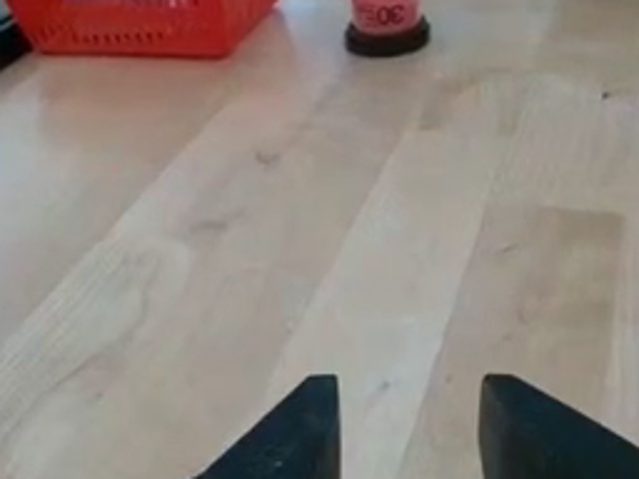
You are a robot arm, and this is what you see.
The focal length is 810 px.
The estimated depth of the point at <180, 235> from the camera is 30.8 centimeters.
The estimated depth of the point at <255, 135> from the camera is 36.8 centimeters.
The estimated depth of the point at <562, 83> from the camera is 37.3 centimeters.
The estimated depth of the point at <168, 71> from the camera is 44.1 centimeters.
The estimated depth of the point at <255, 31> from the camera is 47.3 centimeters.
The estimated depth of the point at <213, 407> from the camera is 23.3 centimeters.
